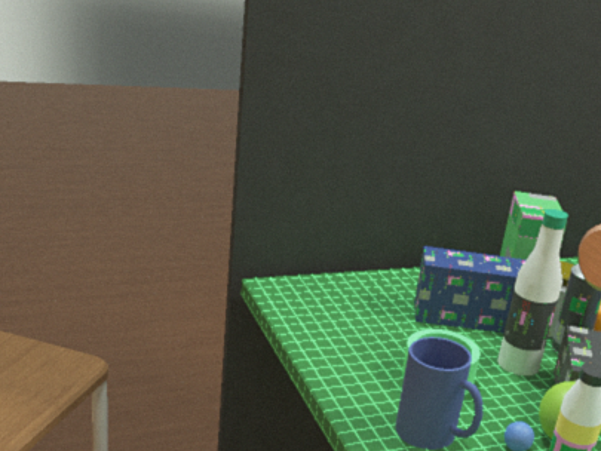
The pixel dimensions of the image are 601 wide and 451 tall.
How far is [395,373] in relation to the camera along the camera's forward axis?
1110mm

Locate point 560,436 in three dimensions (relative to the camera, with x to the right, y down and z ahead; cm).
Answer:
(28.9, 23.5, 90.2)

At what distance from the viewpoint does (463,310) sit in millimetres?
1232

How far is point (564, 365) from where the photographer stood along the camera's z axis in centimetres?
106.9

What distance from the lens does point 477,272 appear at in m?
1.206

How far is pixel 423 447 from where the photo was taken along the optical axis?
96.1 cm

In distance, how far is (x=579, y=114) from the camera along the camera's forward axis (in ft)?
4.721

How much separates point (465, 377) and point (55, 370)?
94.6cm

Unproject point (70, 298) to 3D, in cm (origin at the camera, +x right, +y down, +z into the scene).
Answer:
(-72.7, 24.1, 282.7)

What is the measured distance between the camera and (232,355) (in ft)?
4.604

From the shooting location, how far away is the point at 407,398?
0.957 meters

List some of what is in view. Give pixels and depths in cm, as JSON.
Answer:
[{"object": "box", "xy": [465, 290], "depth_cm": 121.9}]
